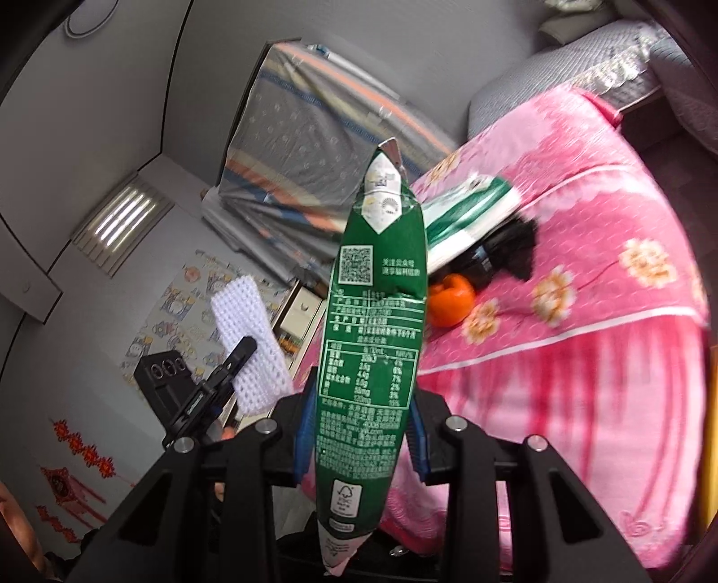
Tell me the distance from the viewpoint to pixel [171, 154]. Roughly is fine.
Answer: 2.5 metres
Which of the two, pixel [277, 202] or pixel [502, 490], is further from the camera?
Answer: Pixel [277, 202]
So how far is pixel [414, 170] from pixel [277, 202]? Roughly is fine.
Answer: 1.1 metres
